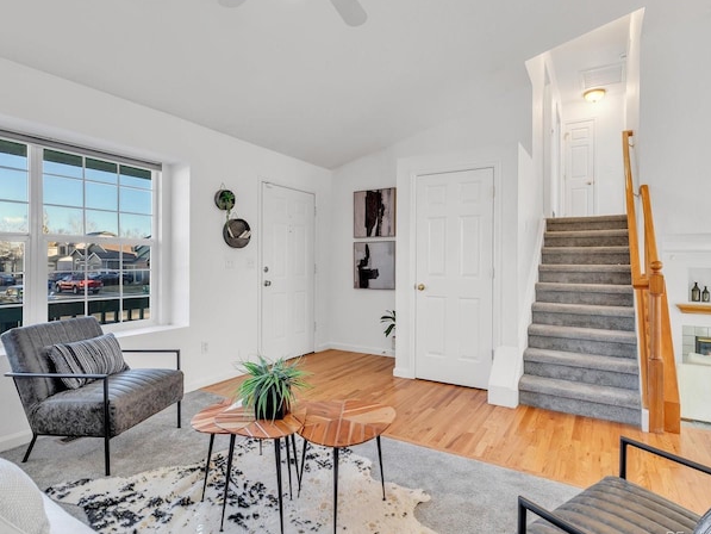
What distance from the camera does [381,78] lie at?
3.50 meters

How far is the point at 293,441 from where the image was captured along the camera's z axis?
212cm

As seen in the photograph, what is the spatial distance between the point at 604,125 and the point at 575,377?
4804mm

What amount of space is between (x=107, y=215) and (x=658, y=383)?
432cm

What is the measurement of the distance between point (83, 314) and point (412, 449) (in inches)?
104

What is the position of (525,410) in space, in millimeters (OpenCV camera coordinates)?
(1364, 1148, 3269)

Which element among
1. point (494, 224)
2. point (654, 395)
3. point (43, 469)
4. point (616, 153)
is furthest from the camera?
point (616, 153)

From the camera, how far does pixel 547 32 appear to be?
324 cm

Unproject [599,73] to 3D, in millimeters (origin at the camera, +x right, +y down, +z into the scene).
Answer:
(3286, -2605, 5413)

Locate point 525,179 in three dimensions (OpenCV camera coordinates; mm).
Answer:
(1636, -841, 3888)

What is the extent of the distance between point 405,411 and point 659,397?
1.76m

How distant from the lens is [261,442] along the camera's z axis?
2538 mm

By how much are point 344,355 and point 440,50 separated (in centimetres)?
344

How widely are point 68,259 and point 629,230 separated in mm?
4943

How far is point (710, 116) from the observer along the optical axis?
12.3ft

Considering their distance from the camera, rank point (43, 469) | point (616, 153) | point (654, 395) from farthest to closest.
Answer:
point (616, 153)
point (654, 395)
point (43, 469)

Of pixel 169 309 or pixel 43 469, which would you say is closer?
pixel 43 469

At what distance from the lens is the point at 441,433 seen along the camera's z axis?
2.81m

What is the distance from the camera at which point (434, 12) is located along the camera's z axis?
9.18 feet

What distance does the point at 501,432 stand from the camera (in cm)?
283

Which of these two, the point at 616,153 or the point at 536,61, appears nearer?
the point at 536,61

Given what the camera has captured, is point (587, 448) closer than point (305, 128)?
Yes

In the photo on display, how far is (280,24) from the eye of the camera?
2.68 meters
